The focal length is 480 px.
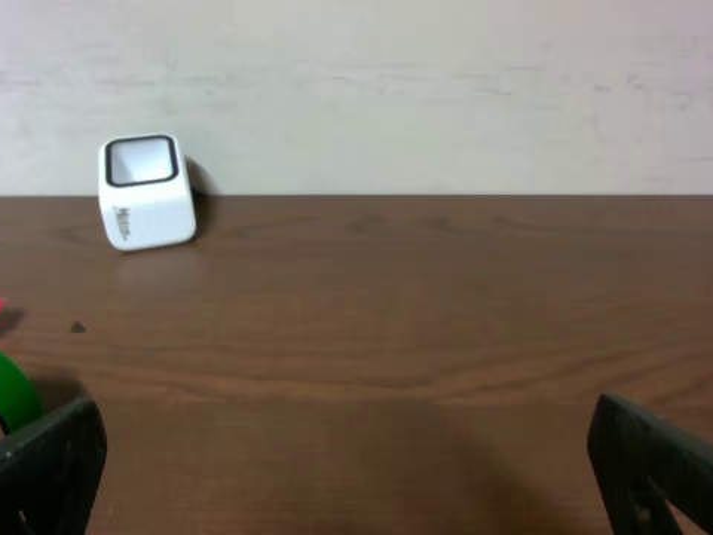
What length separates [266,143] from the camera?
1.883ft

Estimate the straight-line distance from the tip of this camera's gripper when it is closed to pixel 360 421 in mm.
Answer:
217

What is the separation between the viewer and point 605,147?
0.575 m

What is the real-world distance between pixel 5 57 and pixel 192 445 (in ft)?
1.688

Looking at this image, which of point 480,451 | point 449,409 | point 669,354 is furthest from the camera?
point 669,354

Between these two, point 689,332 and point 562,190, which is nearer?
point 689,332

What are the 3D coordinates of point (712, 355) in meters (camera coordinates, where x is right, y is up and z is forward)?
(0.260, -0.065, 0.359)

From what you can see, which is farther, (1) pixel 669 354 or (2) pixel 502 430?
(1) pixel 669 354

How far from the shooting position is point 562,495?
0.858 feet

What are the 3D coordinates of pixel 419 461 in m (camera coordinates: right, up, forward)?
(0.036, -0.112, 0.279)

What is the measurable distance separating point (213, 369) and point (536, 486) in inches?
8.63

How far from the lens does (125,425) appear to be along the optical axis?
0.974 feet

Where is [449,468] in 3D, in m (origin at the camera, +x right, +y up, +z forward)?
(0.052, -0.114, 0.274)

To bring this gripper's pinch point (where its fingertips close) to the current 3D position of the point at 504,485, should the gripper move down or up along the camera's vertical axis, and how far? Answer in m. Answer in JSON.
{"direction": "down", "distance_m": 0.085}

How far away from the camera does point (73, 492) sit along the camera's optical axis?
8.2 centimetres

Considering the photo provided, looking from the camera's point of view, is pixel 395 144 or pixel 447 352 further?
pixel 395 144

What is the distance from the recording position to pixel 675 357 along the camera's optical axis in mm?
356

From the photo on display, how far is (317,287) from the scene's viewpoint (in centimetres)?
43.0

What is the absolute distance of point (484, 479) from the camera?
26.9 cm

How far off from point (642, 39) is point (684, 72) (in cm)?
6.4

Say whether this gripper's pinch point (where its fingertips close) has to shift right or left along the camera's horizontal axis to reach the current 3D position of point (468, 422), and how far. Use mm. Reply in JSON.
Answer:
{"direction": "right", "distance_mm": 73}

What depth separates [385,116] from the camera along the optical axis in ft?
1.824

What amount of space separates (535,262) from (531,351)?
0.133 m

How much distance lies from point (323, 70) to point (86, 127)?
293 millimetres

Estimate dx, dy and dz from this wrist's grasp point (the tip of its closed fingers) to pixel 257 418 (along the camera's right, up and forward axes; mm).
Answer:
(-59, -61, 209)

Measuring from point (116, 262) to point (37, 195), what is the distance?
0.246 m

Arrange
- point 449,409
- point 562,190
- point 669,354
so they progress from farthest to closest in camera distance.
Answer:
point 562,190
point 669,354
point 449,409
